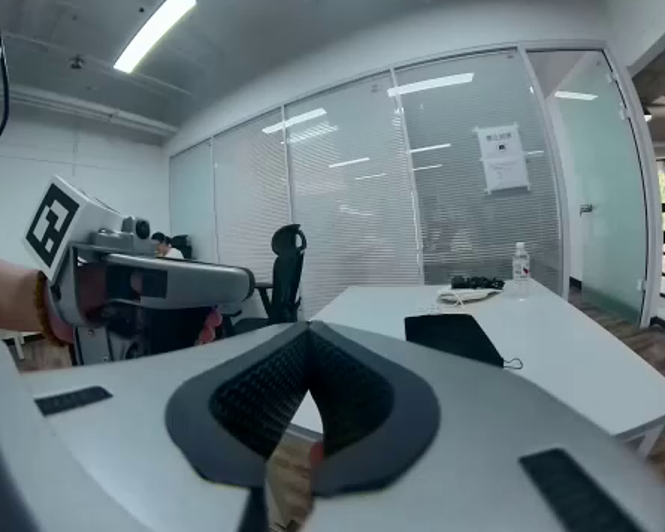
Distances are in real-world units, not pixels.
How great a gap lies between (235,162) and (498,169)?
2440mm

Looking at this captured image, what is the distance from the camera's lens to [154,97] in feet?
7.045

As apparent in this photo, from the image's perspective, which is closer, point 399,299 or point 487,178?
point 399,299

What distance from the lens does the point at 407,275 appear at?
68.17 inches

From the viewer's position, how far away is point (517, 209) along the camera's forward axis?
1339 millimetres

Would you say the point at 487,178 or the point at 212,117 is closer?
the point at 487,178

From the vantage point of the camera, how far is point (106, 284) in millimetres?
116

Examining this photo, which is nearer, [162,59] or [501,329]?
[501,329]

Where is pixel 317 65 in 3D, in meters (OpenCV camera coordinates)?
(-0.107, -1.851, 1.581)

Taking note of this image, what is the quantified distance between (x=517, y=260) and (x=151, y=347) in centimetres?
106.6

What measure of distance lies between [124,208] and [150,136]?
3.863 ft

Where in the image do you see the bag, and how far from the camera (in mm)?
[453, 338], 653 mm

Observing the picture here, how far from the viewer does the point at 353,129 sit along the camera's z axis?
1627 millimetres

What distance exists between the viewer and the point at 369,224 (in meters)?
1.755

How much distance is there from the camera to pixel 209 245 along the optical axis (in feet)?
8.213

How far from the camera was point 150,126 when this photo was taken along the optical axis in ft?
6.800

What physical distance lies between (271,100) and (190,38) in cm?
143.7

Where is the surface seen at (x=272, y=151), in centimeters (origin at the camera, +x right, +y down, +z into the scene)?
(-57.6, -109.3, 194.1)
